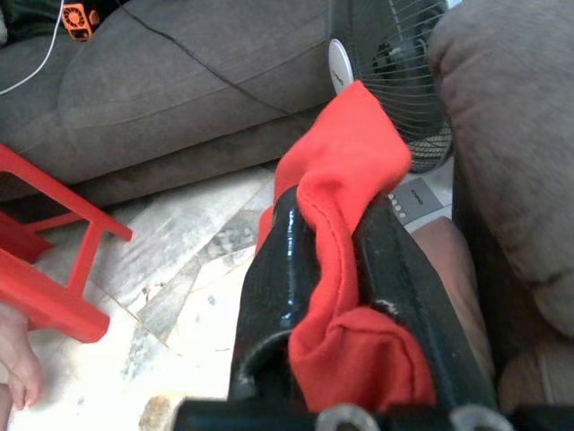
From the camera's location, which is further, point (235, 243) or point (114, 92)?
point (235, 243)

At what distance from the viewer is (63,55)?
2.766 ft

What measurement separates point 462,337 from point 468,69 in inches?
8.50

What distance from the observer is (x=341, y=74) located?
0.475 metres

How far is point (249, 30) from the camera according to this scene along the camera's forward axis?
2.160ft

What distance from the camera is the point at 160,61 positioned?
700 mm

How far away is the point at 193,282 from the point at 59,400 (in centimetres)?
36.9

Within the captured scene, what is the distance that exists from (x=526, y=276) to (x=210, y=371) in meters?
0.638

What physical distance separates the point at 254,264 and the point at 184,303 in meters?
0.814

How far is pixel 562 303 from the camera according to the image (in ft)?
0.656

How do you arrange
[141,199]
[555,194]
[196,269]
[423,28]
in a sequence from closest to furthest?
[555,194] < [423,28] < [196,269] < [141,199]

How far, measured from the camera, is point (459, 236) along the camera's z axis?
41.2cm

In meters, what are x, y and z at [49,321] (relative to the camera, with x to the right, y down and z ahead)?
(-0.505, 0.241, 0.768)

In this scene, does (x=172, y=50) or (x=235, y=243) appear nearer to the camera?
(x=172, y=50)

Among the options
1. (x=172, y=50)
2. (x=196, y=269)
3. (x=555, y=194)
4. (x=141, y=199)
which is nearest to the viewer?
(x=555, y=194)

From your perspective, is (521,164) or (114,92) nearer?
(521,164)

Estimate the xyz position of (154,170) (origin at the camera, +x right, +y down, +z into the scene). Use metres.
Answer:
(-0.321, -0.096, 0.881)

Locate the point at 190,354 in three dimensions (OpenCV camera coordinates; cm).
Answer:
(-19.8, 29.9, 74.4)

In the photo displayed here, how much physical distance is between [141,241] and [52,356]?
1.082 feet

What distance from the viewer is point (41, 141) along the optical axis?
777 mm

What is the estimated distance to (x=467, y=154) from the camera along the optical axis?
243 mm

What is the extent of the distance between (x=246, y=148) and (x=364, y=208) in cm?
80.0

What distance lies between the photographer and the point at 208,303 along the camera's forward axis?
0.802m
